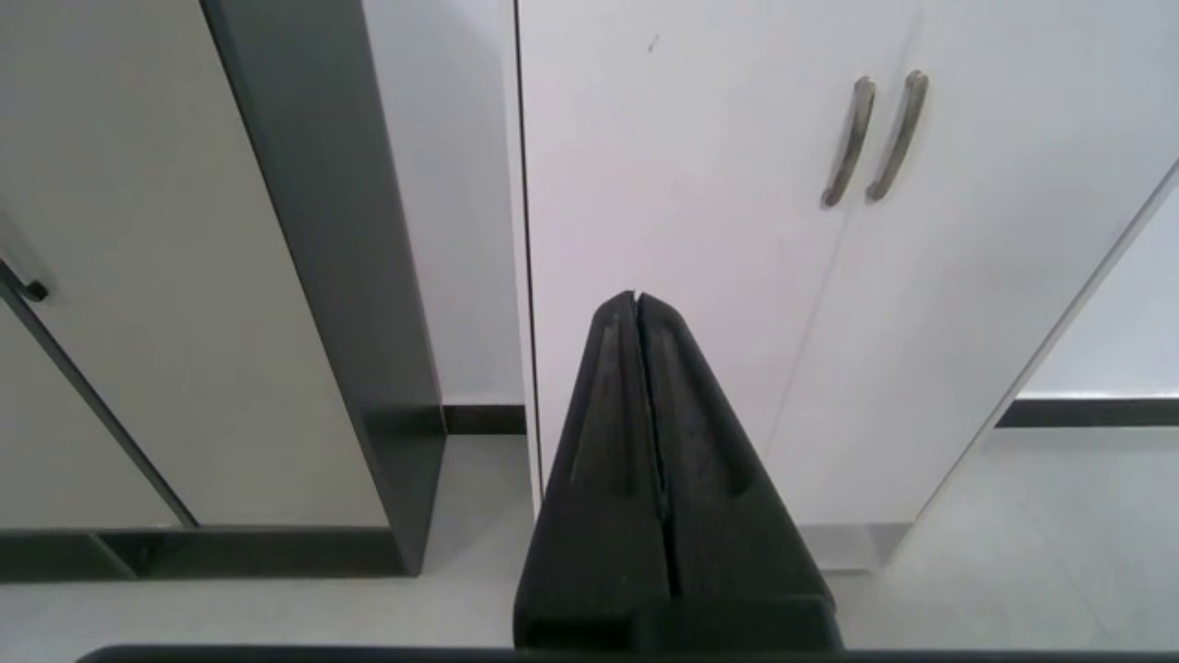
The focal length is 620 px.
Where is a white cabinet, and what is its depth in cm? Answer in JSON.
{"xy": [682, 185], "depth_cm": 44.0}
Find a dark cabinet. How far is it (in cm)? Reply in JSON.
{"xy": [314, 279], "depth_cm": 51.3}
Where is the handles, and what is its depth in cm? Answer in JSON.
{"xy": [853, 144], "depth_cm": 41.2}
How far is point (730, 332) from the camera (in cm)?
54.4
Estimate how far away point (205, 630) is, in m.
0.829
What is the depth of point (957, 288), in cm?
52.1
